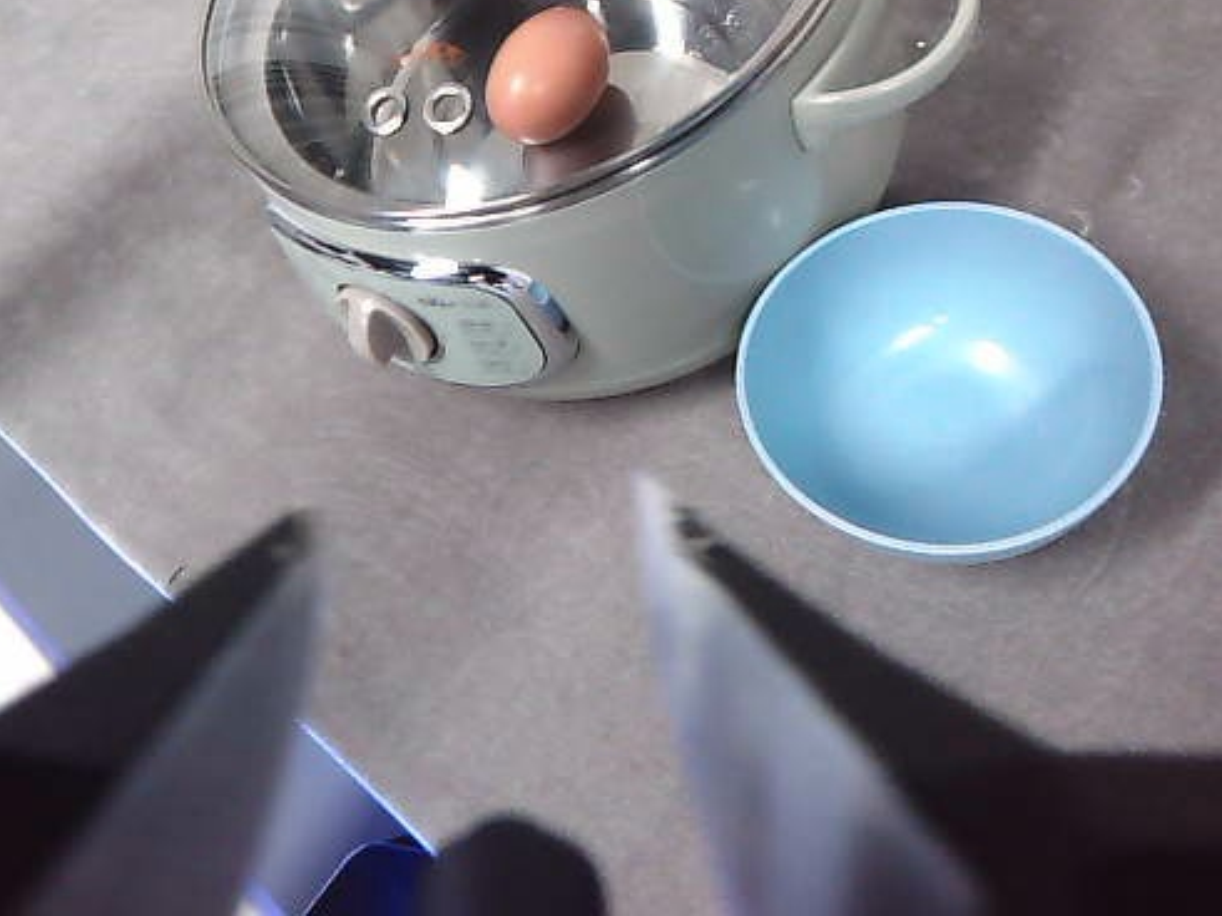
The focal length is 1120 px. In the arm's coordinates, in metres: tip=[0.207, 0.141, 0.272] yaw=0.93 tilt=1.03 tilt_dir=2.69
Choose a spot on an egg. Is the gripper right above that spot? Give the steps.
Egg: pixel (551, 63)
Going straight down, the gripper lands at: (747, 895)
Gap right in the image ≈ -0.026 m
Gap up in the image ≈ 0.266 m
Image right, in the arm's axes = (cos(yaw), sin(yaw)) = (cos(0.93), sin(0.93)) = (0.598, 0.802)
Image up, in the arm's axes = (-sin(yaw), cos(yaw)) = (-0.802, 0.598)
Move = gap right * image right + gap up * image up = -0.026 * (0.598, 0.802) + 0.266 * (-0.802, 0.598) = (-0.229, 0.138) m
New position = tip + move = (0.207, 0.141) + (-0.229, 0.138) = (-0.022, 0.279) m
Length of the move = sqrt((-0.229)^2 + 0.138^2) = 0.267 m
Lined up (within 0.02 m)? 0.267 >= 0.02, so no
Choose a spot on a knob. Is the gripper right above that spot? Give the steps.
Knob: pixel (384, 332)
Going straight down, the gripper lands at: (747, 895)
Gap right in the image ≈ -0.090 m
Gap up in the image ≈ 0.160 m
Image right, in the arm's axes = (cos(yaw), sin(yaw)) = (cos(0.93), sin(0.93)) = (0.598, 0.802)
Image up, in the arm's axes = (-sin(yaw), cos(yaw)) = (-0.802, 0.598)
Move = gap right * image right + gap up * image up = -0.090 * (0.598, 0.802) + 0.160 * (-0.802, 0.598) = (-0.182, 0.023) m
New position = tip + move = (0.207, 0.141) + (-0.182, 0.023) = (0.025, 0.164) m
Length of the move = sqrt((-0.182)^2 + 0.023^2) = 0.183 m
Lined up (within 0.02 m)? 0.183 >= 0.02, so no
